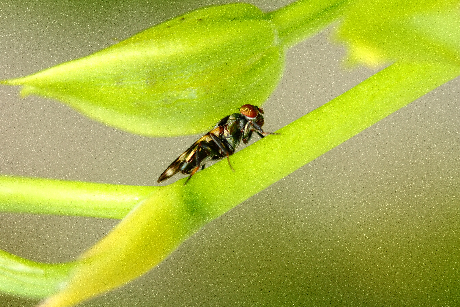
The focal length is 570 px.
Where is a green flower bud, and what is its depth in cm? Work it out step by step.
Location: (173, 72)
Endpoints: (2, 82), (283, 49)
Apparent size = √((283 − 2)² + (82 − 49)²) = 283 px
True size ≈ 1.4 cm
Depth = focal length × true size ÷ apparent size = 570 × 1.4 ÷ 283 = 2.8 cm
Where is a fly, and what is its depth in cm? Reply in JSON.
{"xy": [219, 142], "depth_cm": 3.8}
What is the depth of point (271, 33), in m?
0.029
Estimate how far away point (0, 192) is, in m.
0.028
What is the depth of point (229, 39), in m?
0.028
